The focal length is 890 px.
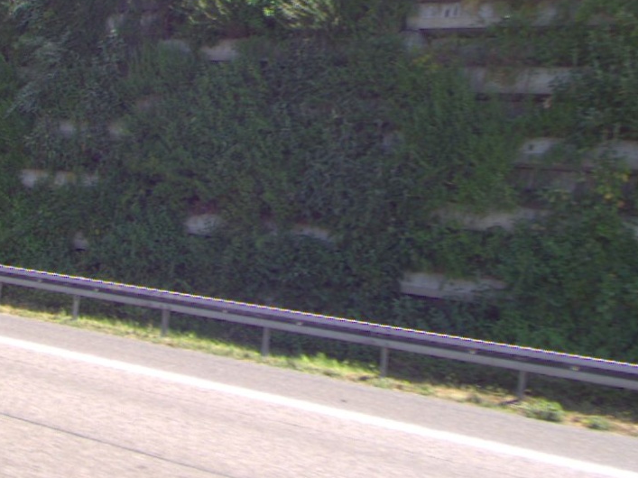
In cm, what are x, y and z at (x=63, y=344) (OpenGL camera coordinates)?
(-369, -146, -1246)

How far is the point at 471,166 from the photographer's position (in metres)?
16.5

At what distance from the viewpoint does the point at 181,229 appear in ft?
61.1

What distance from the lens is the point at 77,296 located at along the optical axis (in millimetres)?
15905

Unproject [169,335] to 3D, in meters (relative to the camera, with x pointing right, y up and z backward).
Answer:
(-2.68, -1.65, -15.68)

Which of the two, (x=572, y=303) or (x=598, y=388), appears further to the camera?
(x=572, y=303)

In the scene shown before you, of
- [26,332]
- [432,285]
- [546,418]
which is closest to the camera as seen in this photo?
[546,418]

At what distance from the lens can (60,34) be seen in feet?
69.2

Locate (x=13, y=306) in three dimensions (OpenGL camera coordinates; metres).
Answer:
(-6.29, -1.33, -17.70)

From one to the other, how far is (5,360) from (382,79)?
9.85 meters

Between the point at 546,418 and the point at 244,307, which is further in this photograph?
the point at 244,307

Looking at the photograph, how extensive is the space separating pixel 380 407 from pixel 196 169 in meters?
8.76

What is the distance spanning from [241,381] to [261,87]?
8.71 m

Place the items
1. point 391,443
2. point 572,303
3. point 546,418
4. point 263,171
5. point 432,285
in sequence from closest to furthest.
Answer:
point 391,443 → point 546,418 → point 572,303 → point 432,285 → point 263,171

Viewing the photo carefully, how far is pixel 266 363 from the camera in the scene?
1365 cm

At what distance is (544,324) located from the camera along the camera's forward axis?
50.4 ft

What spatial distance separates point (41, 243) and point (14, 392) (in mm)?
12197

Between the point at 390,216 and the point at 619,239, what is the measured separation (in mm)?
3813

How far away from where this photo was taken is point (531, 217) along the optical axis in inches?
629

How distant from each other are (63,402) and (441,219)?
985cm

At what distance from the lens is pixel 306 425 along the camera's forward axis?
873 cm

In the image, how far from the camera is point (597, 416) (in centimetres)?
1315

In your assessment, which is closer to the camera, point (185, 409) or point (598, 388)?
point (185, 409)
